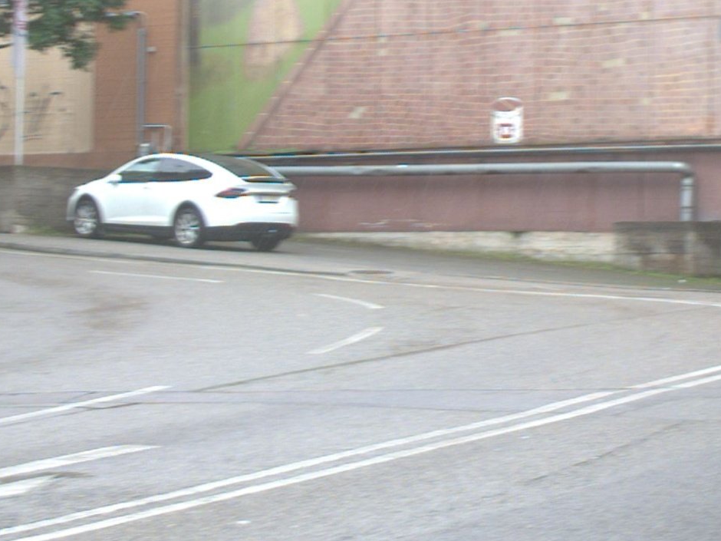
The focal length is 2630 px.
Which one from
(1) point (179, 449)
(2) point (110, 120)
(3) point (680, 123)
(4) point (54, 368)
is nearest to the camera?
(1) point (179, 449)

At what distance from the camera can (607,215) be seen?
50040 millimetres

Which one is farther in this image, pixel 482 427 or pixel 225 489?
pixel 482 427

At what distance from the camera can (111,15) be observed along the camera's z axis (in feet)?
189

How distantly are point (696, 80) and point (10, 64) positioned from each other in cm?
1743

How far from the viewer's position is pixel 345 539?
35.3ft

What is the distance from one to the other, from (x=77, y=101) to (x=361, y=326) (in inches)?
1397

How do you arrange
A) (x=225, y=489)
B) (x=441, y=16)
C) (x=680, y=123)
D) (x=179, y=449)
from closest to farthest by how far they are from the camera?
1. (x=225, y=489)
2. (x=179, y=449)
3. (x=680, y=123)
4. (x=441, y=16)

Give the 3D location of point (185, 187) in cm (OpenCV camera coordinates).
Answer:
(-316, -148, 4718)

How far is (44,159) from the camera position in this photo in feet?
163

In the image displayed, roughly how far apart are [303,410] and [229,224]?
99.0ft

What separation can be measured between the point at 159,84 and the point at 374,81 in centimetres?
563

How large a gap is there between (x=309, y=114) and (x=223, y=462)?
41.2 m

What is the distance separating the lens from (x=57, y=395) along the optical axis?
17.5m

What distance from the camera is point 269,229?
1832 inches

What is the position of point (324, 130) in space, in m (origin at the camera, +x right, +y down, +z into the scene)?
(-0.76, -2.86, 54.29)

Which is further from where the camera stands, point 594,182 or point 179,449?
point 594,182

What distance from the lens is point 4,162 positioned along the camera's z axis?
5062 centimetres

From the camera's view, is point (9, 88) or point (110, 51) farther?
point (9, 88)

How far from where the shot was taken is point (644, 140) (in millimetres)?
49254

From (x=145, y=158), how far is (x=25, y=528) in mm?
36788

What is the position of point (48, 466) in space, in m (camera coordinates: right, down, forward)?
(-1.59, 0.99, 13.41)

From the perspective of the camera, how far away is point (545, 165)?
50.8 metres
